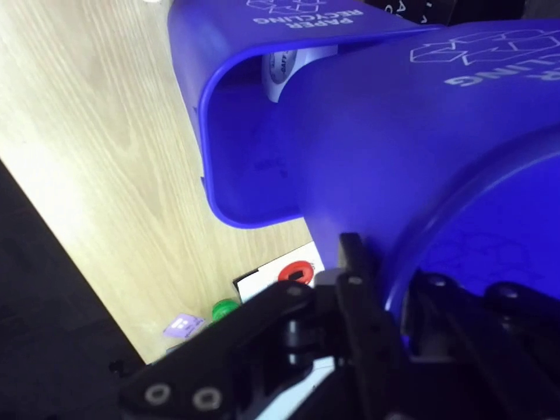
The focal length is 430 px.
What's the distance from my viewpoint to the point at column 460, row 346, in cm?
Its depth is about 9.4 cm.
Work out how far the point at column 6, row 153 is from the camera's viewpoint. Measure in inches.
Close to 24.3 in.
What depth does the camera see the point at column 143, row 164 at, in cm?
Somewhere near 70.4 cm.
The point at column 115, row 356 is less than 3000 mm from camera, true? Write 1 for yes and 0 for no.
1
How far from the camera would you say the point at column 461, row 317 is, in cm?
I'd say 10.0 cm.
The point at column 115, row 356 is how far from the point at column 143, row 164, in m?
About 1.605 m apart.
